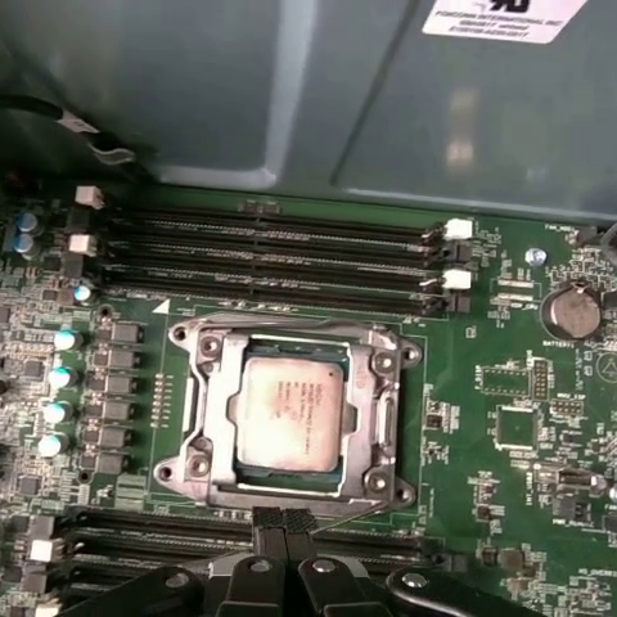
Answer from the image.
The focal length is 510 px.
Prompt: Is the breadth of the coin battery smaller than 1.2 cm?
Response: no

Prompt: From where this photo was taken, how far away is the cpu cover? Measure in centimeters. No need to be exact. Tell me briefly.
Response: I'd say 20 cm.

